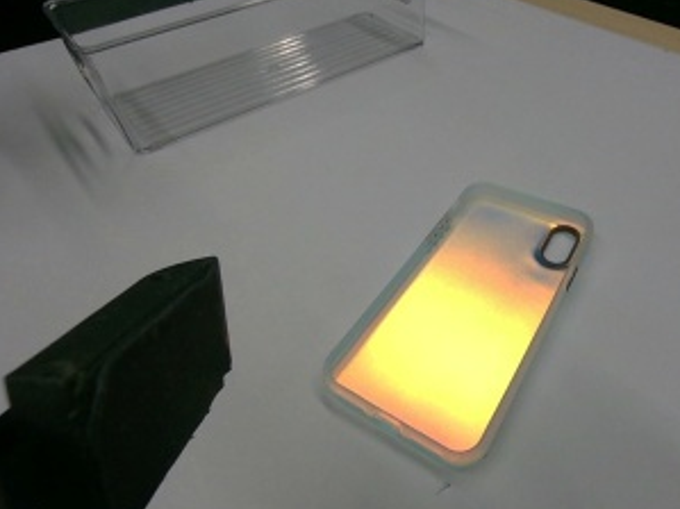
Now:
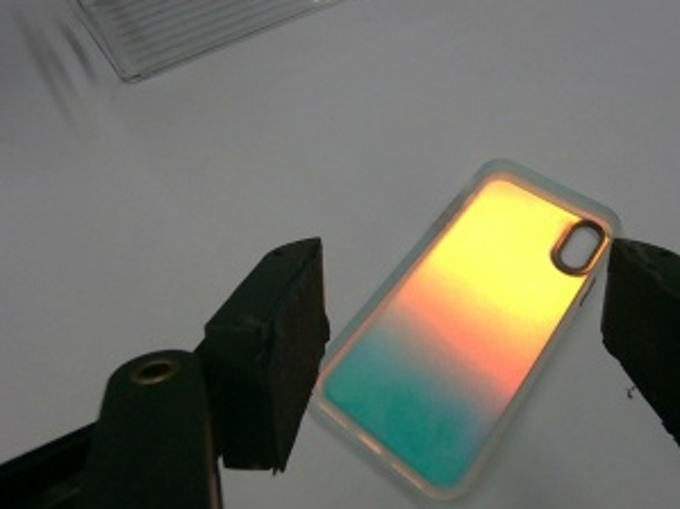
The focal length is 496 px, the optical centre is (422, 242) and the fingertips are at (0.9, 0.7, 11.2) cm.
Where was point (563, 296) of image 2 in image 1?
[549, 286]
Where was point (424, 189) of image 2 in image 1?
[415, 214]
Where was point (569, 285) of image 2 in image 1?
[553, 276]
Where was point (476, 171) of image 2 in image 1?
[459, 195]
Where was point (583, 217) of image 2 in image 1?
[559, 223]
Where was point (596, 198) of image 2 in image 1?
[570, 205]
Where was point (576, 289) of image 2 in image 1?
[560, 279]
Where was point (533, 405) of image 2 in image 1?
[537, 375]
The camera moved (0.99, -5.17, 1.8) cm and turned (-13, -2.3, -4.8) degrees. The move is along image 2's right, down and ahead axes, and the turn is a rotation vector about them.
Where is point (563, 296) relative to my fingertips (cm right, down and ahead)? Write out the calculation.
Same point in image 1: (549, 286)
Lens distortion: small
With the camera's turn undone = (549, 286) rotated by (13, 2.3, 4.8) degrees = (572, 184)
Disparity in y = 184 − 296 = -112 px
Pixels from centre = 184 − 242 = -58 px
Depth = (focal length × move down − pixels from centre × move ahead) / disparity = (496 × (-5.17) − (-58) × 1.8) / (-112) = (-2564.32 − (-104.4)) / (-112) = -2459.92 / (-112) = 22.0 cm
Right of the camera = (x − centre x) × depth / focal length = (563 − 422) × 22.0 / 496 = 6.3 cm
Down from the camera = (y − centre y) × depth / focal length = (296 − 242) × 22.0 / 496 = 2.4 cm
Offset = (right, down, depth) − fingertips = (6.3, 2.4, 22.0) − (0.9, 0.7, 11.2) = (5.4, 1.7, 10.8) cm
Between the fingers? no
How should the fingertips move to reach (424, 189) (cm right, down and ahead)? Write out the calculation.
Same point in image 1: (415, 214)
Lens distortion: small
With the camera's turn undone = (415, 214) rotated by (13, 2.3, 4.8) degrees = (442, 98)
Disparity in y = 98 − 189 = -91 px
Pixels from centre = 98 − 242 = -144 px
Depth = (focal length × move down − pixels from centre × move ahead) / disparity = (496 × (-5.17) − (-144) × 1.8) / (-91) = (-2564.32 − (-259.2)) / (-91) = -2305.12 / (-91) = 25.3 cm
Right of the camera = (x − centre x) × depth / focal length = (424 − 422) × 25.3 / 496 = 0.1 cm
Down from the camera = (y − centre y) × depth / focal length = (189 − 242) × 25.3 / 496 = -2.7 cm
Offset = (right, down, depth) − fingertips = (0.1, -2.7, 25.3) − (0.9, 0.7, 11.2) = (-0.8, -3.4, 14.1) cm
Between the fingers? no
